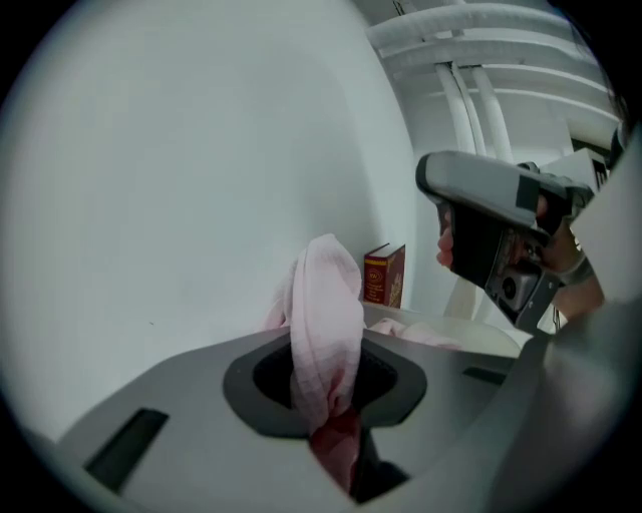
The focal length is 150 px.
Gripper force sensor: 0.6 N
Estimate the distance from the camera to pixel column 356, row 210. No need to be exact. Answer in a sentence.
That's 27 cm.
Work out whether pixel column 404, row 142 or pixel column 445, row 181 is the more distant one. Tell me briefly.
pixel column 404, row 142
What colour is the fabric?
Light pink.
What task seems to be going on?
A piece of fabric seems to be being handled with hand-held grippers.
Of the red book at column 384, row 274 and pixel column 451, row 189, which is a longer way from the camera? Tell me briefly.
the red book at column 384, row 274
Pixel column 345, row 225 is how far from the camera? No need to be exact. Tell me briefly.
About 25 cm from the camera.
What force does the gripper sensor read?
The gripper force sensor reads 0.6 N.
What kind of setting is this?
It is an indoor space with plain white walls and large white pipes overhead.
